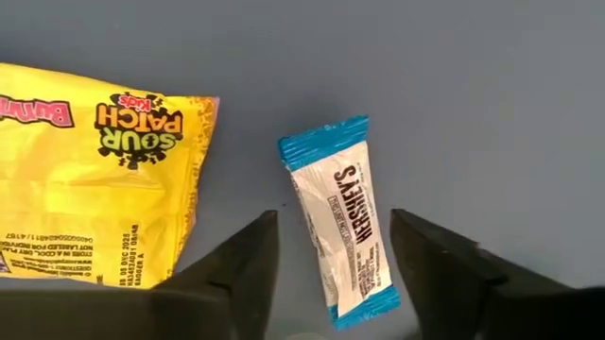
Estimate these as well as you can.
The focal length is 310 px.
[INFO] gripper move to the yellow packet at <105, 190> (L/R, U/D, F/B): left by 7.0 centimeters; up by 1.9 centimeters; back by 1.2 centimeters
